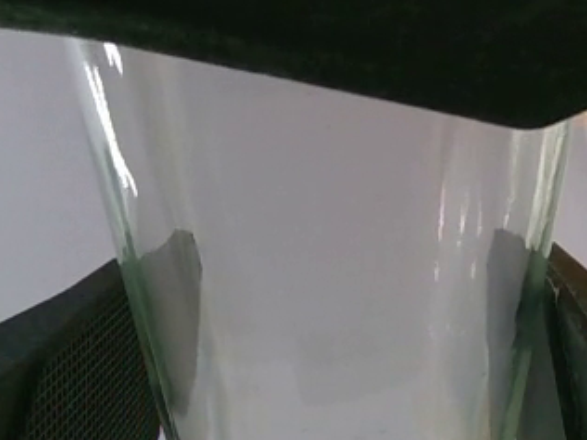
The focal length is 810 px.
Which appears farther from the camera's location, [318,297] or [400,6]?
[318,297]

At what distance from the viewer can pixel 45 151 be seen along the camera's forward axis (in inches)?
25.19

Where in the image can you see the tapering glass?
(331, 251)

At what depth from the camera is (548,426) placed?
0.328ft

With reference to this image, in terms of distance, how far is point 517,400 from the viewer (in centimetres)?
11.7

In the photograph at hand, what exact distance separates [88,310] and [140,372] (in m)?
0.012

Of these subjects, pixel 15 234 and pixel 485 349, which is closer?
pixel 485 349

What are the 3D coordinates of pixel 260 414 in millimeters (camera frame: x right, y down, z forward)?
(-4, 23, 101)

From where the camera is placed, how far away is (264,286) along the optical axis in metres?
0.090

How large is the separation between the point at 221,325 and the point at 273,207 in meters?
0.018

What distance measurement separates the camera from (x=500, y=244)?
0.311 ft

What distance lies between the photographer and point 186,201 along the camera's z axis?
0.282 feet

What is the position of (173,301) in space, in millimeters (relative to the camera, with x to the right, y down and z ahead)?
(-14, 9, 97)

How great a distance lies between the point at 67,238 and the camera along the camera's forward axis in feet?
2.077

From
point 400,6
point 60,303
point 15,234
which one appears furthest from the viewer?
point 15,234

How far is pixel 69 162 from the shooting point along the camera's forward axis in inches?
25.19

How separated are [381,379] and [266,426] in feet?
0.053

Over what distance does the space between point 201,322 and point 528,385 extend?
48 mm
